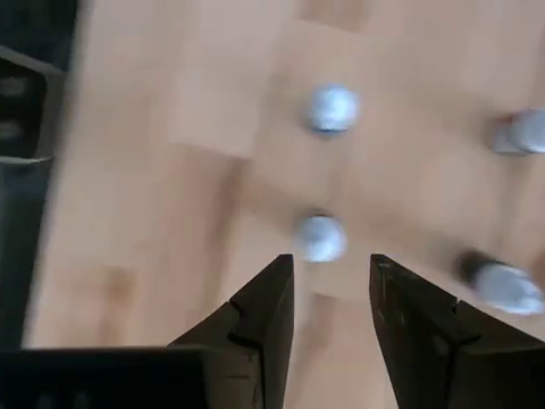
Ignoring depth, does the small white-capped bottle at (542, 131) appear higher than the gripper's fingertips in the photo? yes
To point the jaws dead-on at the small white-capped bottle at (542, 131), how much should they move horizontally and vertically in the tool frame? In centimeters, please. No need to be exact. right 8 centimeters; up 3 centimeters
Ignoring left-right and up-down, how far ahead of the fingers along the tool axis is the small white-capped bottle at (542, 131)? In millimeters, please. 43 millimeters
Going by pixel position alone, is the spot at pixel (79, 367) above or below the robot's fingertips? below
